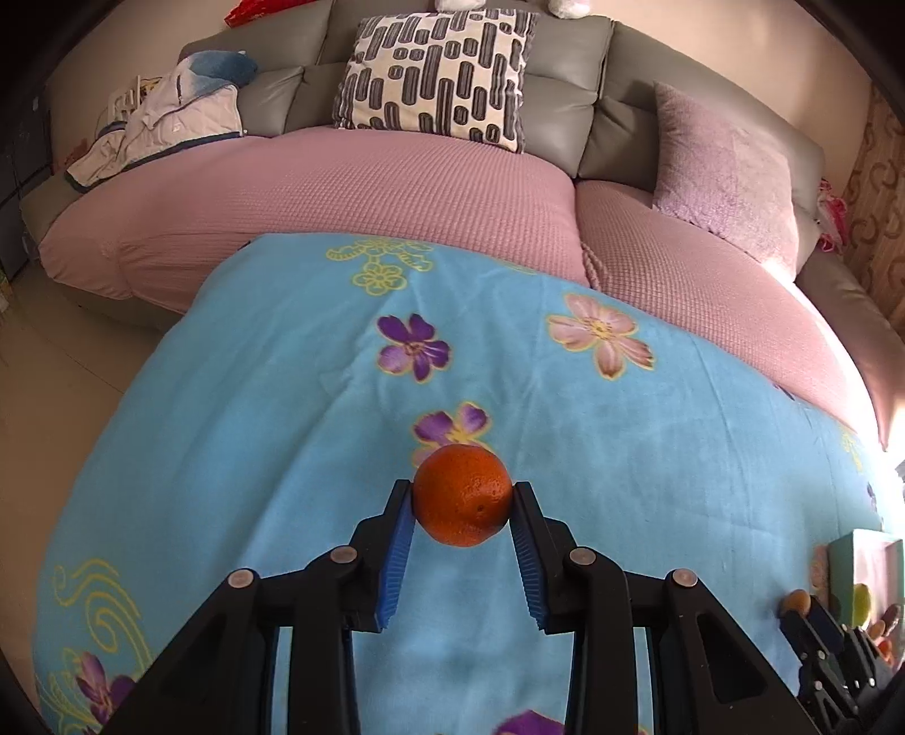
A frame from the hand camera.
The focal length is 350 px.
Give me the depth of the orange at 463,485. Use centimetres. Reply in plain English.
The range from the camera to the orange at 463,485 is 10.4 centimetres.
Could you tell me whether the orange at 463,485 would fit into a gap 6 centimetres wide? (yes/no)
yes
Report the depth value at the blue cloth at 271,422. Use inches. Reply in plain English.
Measured from the camera, the blue cloth at 271,422 is 6.0 inches away.
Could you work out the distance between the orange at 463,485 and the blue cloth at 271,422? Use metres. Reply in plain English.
The blue cloth at 271,422 lies at a distance from the orange at 463,485 of about 0.106 metres.
